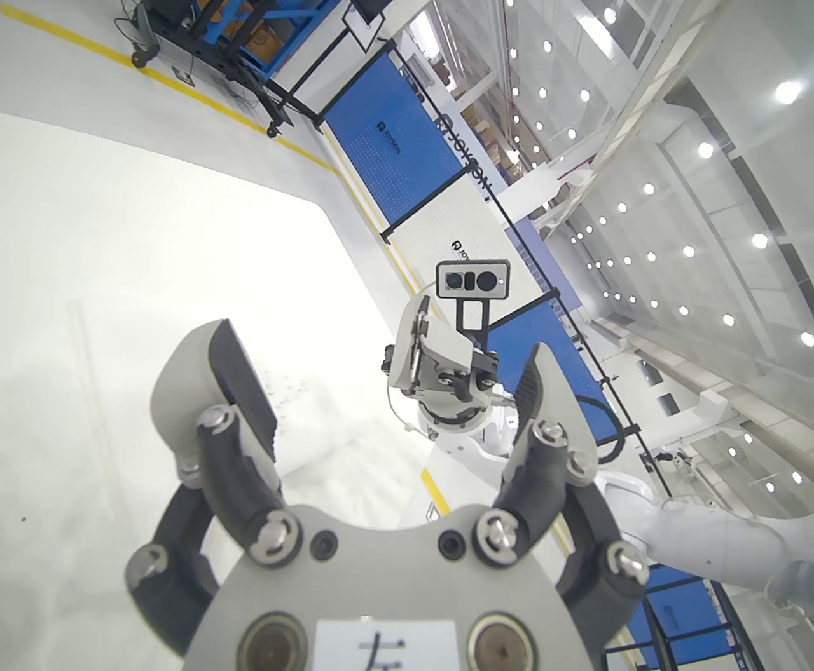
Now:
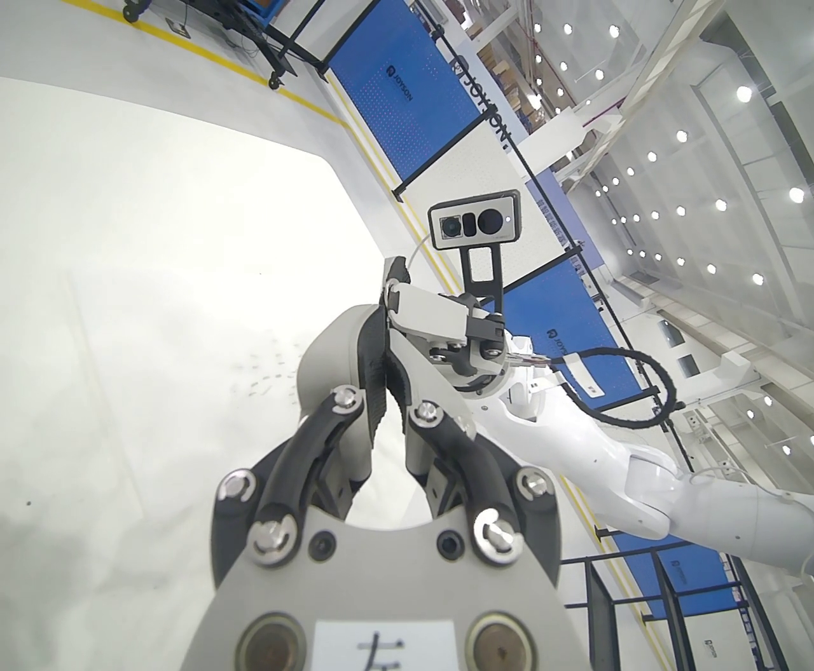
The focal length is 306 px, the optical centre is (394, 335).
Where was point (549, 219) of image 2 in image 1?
[527, 263]
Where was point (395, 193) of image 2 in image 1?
[383, 235]
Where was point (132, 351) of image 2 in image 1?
[132, 377]
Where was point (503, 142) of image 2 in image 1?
[484, 193]
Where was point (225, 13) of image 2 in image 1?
[229, 66]
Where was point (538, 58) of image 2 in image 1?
[516, 118]
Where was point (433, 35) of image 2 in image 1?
[420, 96]
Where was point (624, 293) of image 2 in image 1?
[602, 333]
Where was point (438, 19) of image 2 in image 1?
[425, 81]
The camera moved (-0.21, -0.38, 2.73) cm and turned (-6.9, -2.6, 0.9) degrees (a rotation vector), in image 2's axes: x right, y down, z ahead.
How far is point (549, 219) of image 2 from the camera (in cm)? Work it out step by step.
In image 1: (527, 263)
Lens distortion: small
Corrected for the turn = (527, 263) rotated by (6.9, 2.6, -0.9) degrees = (548, 218)
Disparity in x = 548 - 549 = -1 px, too small to triangulate
Estimated depth: about 252.7 cm
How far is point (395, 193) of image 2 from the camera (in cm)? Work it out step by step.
In image 1: (383, 235)
Lens distortion: small
Corrected for the turn = (383, 235) rotated by (6.9, 2.6, -0.9) degrees = (395, 193)
Disparity in x = 395 - 395 = 0 px, too small to triangulate
Estimated depth: about 301.3 cm
